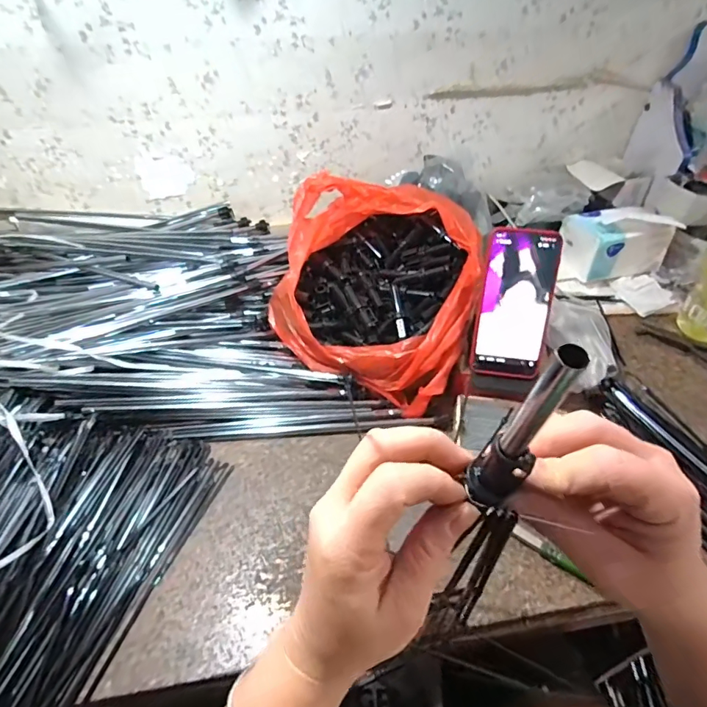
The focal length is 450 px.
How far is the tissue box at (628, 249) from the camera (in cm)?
72.9
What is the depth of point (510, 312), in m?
0.501
